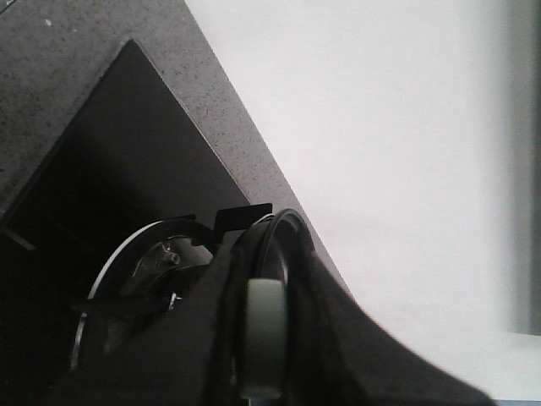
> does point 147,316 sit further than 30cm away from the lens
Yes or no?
No
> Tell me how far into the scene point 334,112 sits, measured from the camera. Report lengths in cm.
Approximately 44.9cm
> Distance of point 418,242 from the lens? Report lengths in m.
Approximately 0.606m
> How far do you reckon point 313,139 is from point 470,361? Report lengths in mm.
Approximately 726mm
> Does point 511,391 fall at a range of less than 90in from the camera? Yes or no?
Yes
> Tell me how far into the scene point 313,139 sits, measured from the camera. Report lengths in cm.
Approximately 48.5cm
